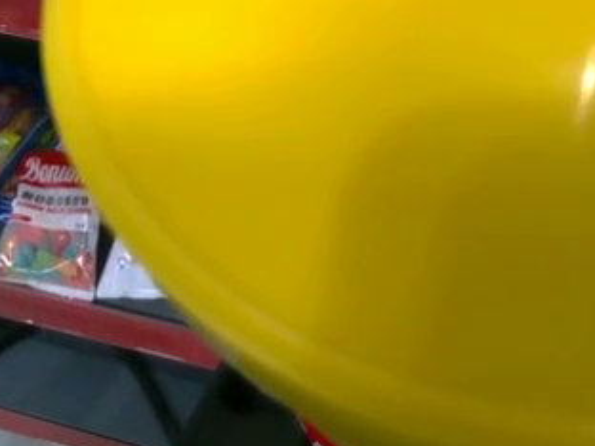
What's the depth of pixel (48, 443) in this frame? 112.1 centimeters.
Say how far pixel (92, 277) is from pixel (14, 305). 10.1 centimeters.
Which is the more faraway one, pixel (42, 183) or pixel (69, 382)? Pixel (69, 382).
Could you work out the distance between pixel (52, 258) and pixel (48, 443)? 54.2 centimeters.
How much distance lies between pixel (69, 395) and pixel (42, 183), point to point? 47.9 centimeters.
